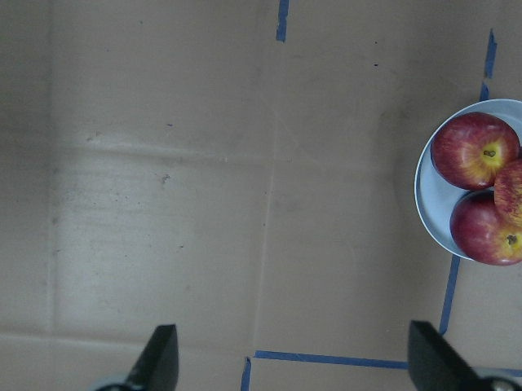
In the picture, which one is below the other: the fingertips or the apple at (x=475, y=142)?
The fingertips appear below the apple at (x=475, y=142) in the picture.
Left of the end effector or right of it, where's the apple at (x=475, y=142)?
Going by the photo, right.
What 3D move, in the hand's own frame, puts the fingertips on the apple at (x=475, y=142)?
Shift 195 millimetres right, 90 millimetres up and 216 millimetres forward.
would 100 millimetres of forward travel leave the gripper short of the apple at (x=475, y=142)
yes
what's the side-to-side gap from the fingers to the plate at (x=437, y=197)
192 millimetres right to line up with the plate.
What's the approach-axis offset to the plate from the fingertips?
284 millimetres forward.
